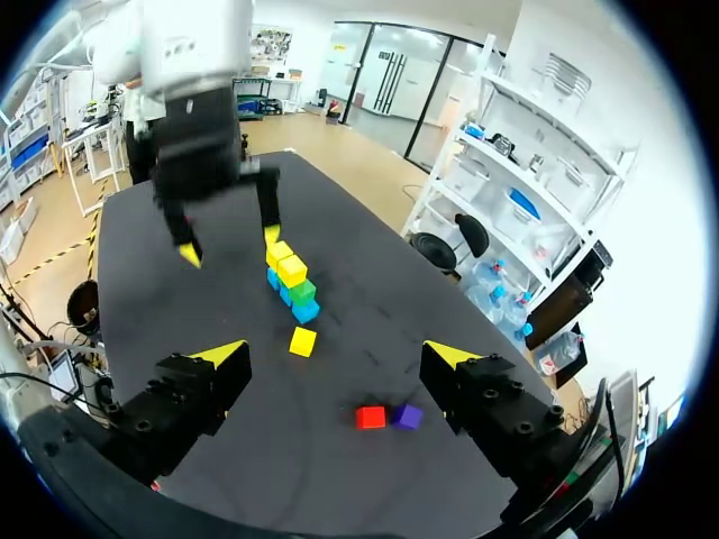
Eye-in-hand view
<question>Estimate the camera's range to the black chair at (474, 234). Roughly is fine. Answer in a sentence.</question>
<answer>Relative to the camera, the black chair at (474, 234) sits at a depth of 46 in.</answer>
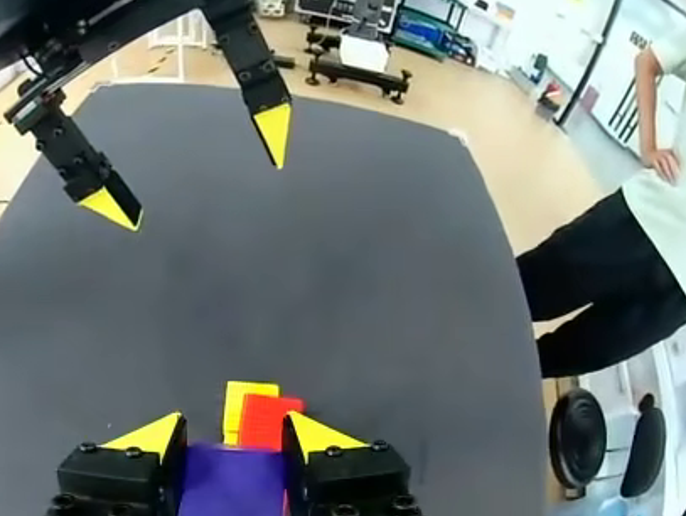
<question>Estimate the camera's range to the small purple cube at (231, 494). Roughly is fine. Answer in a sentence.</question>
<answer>Relative to the camera, the small purple cube at (231, 494) sits at a depth of 3 in.</answer>
